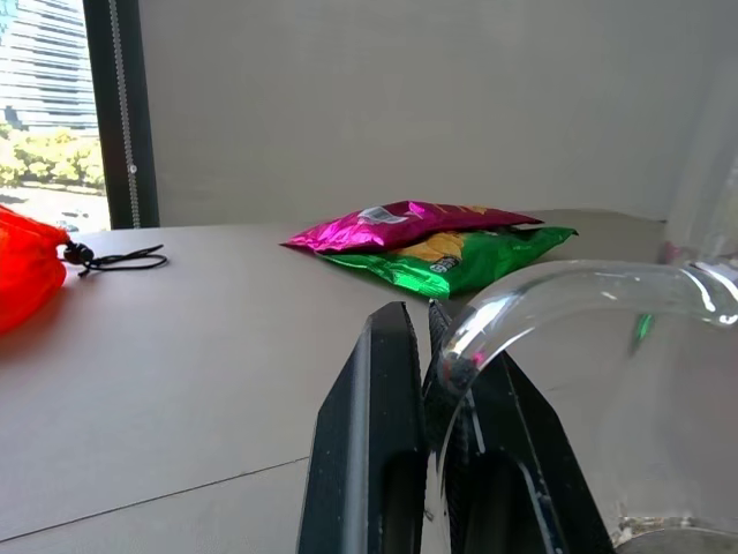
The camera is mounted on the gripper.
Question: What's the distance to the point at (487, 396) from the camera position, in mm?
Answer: approximately 66 mm

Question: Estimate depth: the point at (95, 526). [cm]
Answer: approximately 13 cm

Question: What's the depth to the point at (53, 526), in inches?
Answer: approximately 5 in

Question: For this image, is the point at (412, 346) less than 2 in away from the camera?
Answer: no

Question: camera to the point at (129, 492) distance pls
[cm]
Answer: approximately 14 cm

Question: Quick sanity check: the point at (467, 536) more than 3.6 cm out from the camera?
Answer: yes

